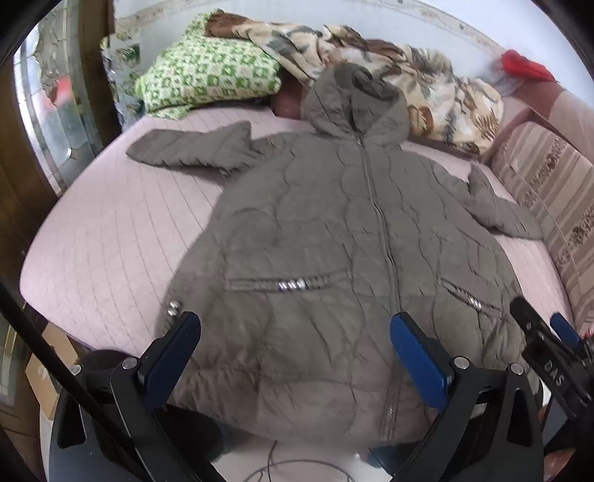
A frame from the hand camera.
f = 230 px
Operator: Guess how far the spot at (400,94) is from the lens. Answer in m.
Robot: roughly 0.479m
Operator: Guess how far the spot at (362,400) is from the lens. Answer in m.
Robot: roughly 0.177m
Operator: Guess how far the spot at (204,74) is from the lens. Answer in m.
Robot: roughly 0.497m
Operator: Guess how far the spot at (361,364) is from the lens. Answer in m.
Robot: roughly 0.194m
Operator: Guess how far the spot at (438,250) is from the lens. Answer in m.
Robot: roughly 0.285m
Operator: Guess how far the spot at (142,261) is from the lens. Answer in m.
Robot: roughly 0.272m
